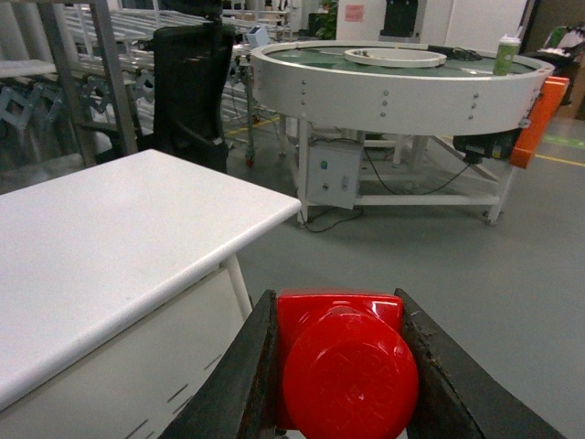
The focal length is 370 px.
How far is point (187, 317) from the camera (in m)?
0.721
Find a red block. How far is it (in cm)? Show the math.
Pixel: (343, 361)
Endpoints: (279, 365), (416, 365)
Apparent size = 416 − 279 = 137 px
Physical size ≈ 2.7 cm
Depth = focal length × physical size ÷ apparent size = 370 × 2.7 ÷ 137 = 7.3 cm
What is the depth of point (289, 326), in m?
0.086
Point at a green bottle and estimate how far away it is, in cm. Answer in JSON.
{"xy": [507, 54], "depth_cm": 170.8}
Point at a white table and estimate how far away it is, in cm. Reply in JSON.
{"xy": [111, 238], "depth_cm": 60.2}
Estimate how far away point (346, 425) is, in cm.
6.8
